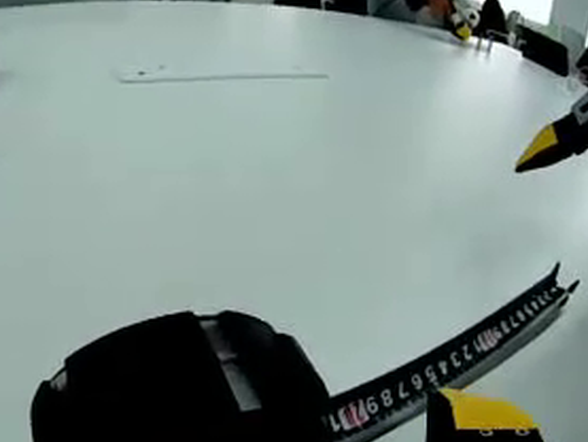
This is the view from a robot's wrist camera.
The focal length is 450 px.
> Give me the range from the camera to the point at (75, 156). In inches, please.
approximately 12.8 inches
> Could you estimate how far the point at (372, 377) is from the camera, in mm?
approximately 218 millimeters
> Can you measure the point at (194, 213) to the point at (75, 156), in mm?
approximately 119 millimeters
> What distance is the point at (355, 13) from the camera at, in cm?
approximately 151.3 centimeters
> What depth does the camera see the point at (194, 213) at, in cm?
approximately 29.8 centimeters
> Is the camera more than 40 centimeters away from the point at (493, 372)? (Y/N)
N
